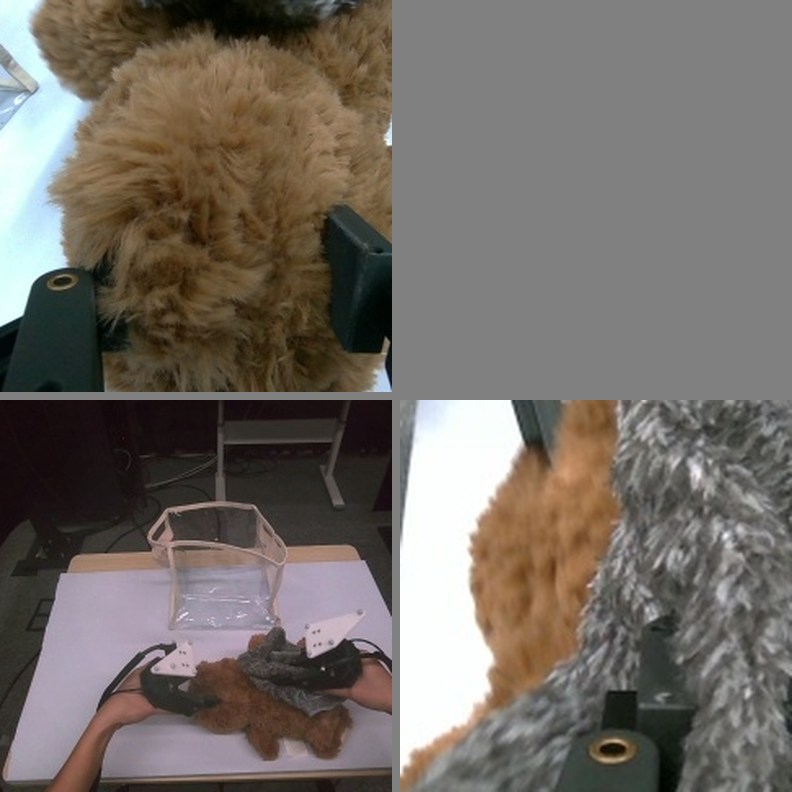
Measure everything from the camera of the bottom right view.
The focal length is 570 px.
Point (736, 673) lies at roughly 77 millimetres from the camera.
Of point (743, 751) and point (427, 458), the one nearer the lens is point (743, 751).
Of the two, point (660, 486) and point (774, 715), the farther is point (660, 486).
